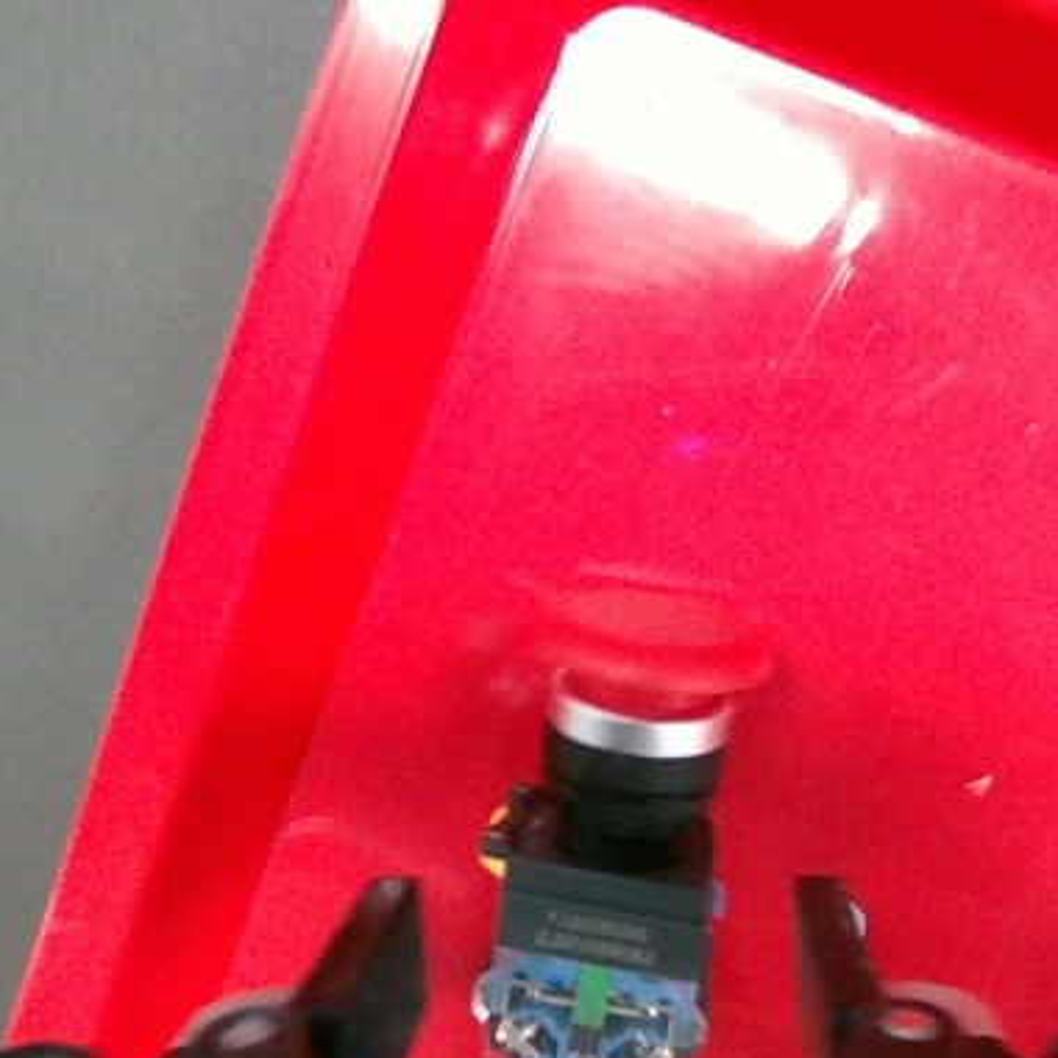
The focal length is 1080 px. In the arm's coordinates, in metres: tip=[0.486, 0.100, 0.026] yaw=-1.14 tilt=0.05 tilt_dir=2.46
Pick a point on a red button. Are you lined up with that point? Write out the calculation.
Red button: at (608, 850)
Going straight down, the gripper lands at: (609, 974)
Offset right in the image ≈ 0.000 m
Offset up in the image ≈ 0.020 m
Image right, in the arm's axes = (cos(yaw), sin(yaw)) = (cos(-1.14), sin(-1.14)) = (0.418, -0.909)
Image up, in the arm's axes = (-sin(yaw), cos(yaw)) = (0.909, 0.418)
Move = offset right × image right + offset up × image up = 0.000 × (0.418, -0.909) + 0.020 × (0.909, 0.418) = (0.018, 0.008) m
Goal = tip + move = (0.486, 0.100) + (0.018, 0.008) = (0.504, 0.108) m
Length of the move = √(0.018² + 0.008²) = 0.01970 m
Lined up (within 0.02 m)? 0.01970 < 0.02, so yes
